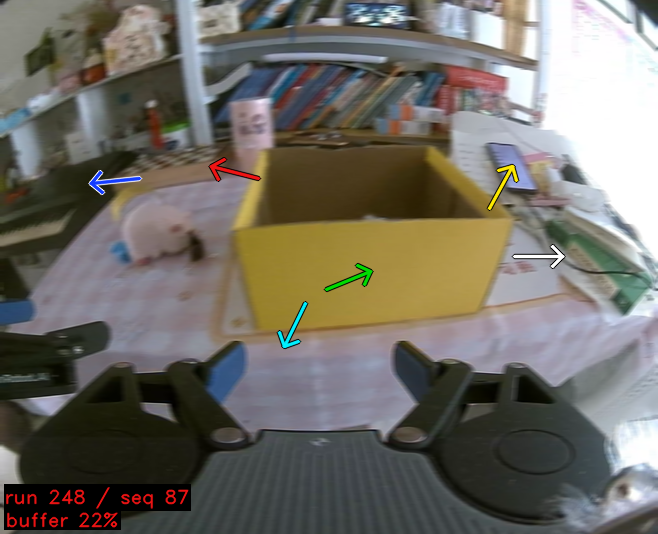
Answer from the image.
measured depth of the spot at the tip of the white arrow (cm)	37
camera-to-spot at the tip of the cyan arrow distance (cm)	28
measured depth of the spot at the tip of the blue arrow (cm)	60
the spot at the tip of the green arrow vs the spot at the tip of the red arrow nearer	spot at the tip of the green arrow
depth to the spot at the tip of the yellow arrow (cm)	52
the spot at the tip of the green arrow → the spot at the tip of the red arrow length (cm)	49
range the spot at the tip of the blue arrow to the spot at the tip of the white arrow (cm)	100
